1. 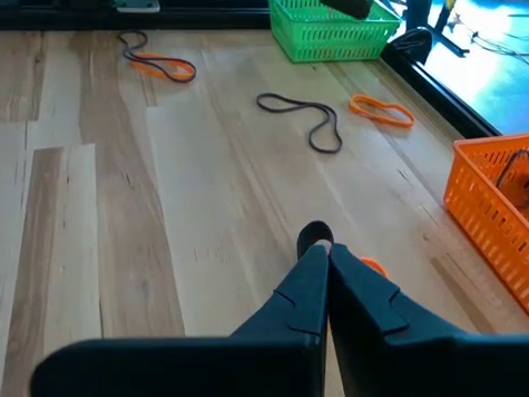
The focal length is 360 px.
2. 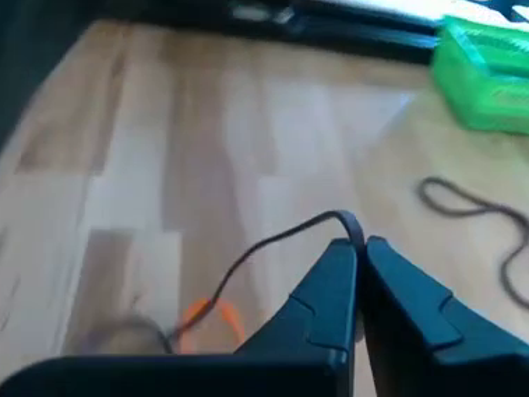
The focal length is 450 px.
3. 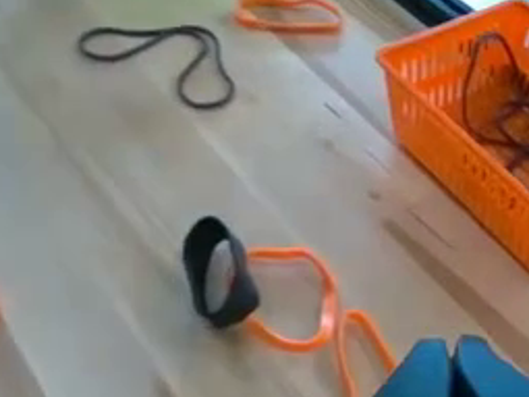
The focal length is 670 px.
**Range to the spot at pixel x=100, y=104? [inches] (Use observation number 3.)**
It's 16.8 inches away.

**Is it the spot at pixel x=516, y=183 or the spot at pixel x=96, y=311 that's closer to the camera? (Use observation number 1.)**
It looks like the spot at pixel x=96, y=311 is nearer.

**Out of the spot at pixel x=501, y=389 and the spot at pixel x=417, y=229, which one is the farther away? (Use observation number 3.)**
Looks like the spot at pixel x=417, y=229.

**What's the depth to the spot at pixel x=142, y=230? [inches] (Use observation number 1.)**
Maybe 10.2 inches.

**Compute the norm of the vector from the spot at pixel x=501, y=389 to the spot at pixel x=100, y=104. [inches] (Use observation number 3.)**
14.9 inches

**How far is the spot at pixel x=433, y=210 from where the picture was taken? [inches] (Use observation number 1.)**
Estimated at 11.6 inches.

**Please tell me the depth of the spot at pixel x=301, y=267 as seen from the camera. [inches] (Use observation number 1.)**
That's 3.3 inches.

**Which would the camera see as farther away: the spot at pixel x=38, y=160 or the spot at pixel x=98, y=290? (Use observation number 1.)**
The spot at pixel x=38, y=160 sits farther back.

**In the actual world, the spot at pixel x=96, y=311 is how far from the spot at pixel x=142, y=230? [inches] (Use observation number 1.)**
Estimated: 2.4 inches.

